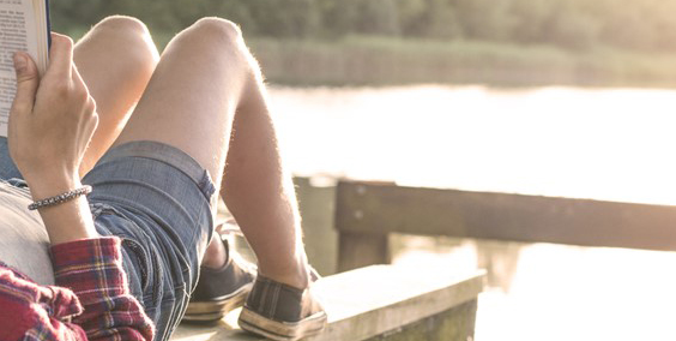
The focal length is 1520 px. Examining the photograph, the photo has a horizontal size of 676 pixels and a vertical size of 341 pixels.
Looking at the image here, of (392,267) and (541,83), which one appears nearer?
(392,267)

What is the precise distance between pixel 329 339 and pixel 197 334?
0.28m

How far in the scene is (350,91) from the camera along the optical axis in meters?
26.1

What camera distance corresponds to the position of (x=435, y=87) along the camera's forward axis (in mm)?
31233

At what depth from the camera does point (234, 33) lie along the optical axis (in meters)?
2.23

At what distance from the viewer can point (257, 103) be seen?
7.46 feet

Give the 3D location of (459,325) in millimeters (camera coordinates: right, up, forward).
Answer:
(241, -308, 3016)

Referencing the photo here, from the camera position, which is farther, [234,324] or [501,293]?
[501,293]

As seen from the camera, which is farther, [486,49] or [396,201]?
[486,49]

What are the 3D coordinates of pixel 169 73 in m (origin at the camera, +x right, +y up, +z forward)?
(-0.24, 0.14, 2.15)

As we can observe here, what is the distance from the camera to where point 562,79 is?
33506 mm

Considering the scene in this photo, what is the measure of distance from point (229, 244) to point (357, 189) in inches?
51.7

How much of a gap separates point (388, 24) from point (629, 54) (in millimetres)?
6392

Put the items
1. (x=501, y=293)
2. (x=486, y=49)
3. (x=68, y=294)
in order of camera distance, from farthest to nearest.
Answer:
(x=486, y=49) → (x=501, y=293) → (x=68, y=294)

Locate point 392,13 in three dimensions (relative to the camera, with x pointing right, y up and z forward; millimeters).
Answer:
(1335, 3849, 37660)

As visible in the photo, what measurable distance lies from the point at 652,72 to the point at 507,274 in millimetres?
23482

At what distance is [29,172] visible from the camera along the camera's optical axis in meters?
1.65

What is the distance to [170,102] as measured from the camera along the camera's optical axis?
2107 mm

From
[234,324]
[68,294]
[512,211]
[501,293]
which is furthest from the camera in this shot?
[501,293]

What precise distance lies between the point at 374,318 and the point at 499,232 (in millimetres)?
1165

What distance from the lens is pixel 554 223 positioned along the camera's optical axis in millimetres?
3602

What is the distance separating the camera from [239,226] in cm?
236

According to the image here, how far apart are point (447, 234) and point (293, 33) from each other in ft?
109
